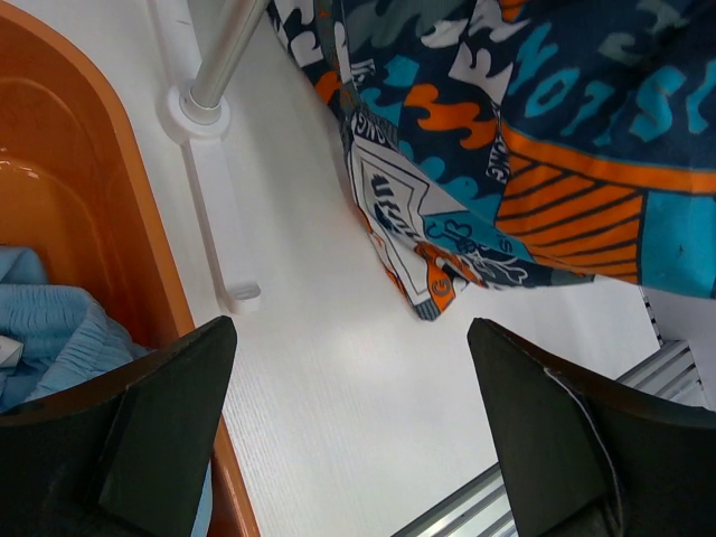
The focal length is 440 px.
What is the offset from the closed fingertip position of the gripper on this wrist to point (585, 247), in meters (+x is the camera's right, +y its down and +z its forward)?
(0.125, -0.033, 0.086)

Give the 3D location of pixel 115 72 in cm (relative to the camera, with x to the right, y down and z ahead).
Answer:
(-21.5, -17.7, 38.0)

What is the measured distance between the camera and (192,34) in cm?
40.6

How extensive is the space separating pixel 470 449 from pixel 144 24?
543 mm

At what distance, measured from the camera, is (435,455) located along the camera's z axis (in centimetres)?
45.9

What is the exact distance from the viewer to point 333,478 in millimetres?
401

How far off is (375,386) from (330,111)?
0.993 ft

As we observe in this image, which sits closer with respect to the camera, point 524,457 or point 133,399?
point 133,399

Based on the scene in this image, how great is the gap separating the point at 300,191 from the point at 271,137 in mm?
63

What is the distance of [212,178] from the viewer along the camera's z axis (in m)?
0.387

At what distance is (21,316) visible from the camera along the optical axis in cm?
26.4

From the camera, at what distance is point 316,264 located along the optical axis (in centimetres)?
43.8

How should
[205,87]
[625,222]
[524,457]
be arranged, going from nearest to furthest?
1. [524,457]
2. [625,222]
3. [205,87]

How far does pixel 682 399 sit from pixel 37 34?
3.020 feet

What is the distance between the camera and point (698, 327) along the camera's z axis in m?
0.742

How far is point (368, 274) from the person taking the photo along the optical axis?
1.528ft

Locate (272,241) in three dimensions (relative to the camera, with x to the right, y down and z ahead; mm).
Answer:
(-84, -30, 420)

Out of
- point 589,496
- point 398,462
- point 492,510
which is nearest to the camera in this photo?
point 589,496

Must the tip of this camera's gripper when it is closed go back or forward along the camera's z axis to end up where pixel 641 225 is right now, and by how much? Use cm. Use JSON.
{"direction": "forward", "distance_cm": 6.2}

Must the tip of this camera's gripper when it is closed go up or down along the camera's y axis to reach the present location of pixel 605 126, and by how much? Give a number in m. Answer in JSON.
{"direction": "up", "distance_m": 0.089}

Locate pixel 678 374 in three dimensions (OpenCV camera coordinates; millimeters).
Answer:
(537, 171, 725)

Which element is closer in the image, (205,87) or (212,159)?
(205,87)

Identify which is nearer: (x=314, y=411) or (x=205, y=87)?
(x=205, y=87)

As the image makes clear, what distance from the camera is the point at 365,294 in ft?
1.505

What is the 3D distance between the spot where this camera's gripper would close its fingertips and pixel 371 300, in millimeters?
313

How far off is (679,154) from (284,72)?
39.0 centimetres

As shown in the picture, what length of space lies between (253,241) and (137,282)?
0.149 m
